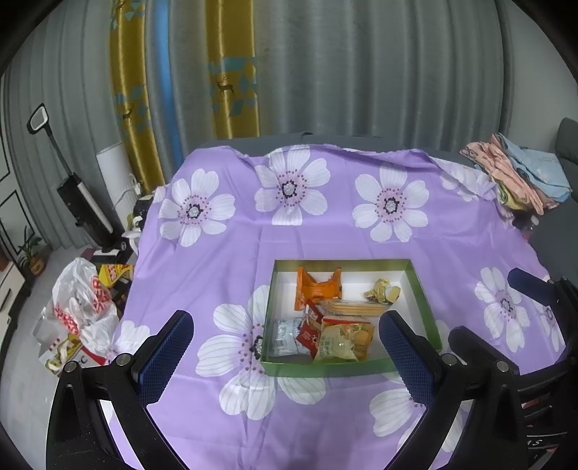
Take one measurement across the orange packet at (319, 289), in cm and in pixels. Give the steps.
Real size: about 8.1 cm
Edges: (296, 288), (341, 290)
Apparent size = sqrt((341 - 296)^2 + (290 - 288)^2) = 45 px
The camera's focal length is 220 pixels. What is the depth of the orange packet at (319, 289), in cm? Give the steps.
Depth = focal length * real size / apparent size = 220 * 8.1 / 45 = 39.6 cm
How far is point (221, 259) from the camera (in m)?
0.50
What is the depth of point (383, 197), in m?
0.58
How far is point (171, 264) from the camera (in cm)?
48.5
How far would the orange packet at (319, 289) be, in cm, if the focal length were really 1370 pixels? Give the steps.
Depth = focal length * real size / apparent size = 1370 * 8.1 / 45 = 246.6 cm
